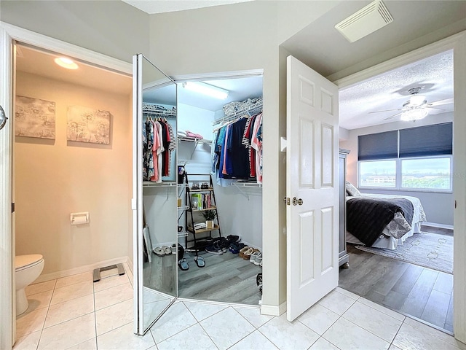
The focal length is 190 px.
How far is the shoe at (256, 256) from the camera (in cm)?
271.6
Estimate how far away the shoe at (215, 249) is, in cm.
297.9
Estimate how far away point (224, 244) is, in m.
3.098
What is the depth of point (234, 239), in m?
3.254
